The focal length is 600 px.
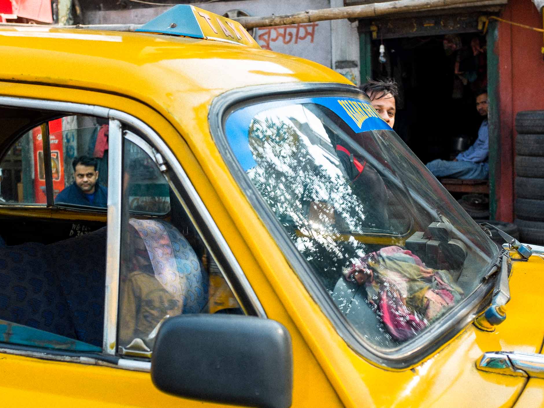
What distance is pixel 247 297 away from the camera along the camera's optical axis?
1.12m

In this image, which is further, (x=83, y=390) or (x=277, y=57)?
(x=277, y=57)

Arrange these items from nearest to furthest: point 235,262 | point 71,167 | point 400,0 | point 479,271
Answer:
point 235,262
point 479,271
point 71,167
point 400,0

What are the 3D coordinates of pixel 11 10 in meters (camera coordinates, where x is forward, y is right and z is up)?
(7.89, -3.42, 2.53)

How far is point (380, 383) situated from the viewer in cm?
110

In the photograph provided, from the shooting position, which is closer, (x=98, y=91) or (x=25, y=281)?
(x=98, y=91)

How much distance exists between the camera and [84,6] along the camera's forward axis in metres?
8.88

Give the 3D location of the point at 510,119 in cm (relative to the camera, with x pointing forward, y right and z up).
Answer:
(703, 276, 98)

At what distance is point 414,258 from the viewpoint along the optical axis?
1480 mm

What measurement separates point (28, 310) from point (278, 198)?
36.8 inches

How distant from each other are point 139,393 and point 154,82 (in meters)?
0.61

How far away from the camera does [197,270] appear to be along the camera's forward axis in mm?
1267

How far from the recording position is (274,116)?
1.38 metres

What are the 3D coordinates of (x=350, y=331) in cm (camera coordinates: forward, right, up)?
(114, 15, -24)

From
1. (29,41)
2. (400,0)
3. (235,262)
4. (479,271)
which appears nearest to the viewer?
(235,262)

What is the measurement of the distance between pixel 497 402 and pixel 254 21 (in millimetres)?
5583

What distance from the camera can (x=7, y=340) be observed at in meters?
1.40

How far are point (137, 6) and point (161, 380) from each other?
837 centimetres

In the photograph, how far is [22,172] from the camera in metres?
2.88

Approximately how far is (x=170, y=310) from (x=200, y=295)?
7 cm

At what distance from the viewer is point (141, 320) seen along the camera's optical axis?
125 centimetres

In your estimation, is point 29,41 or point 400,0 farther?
point 400,0

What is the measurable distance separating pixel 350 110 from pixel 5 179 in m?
1.96
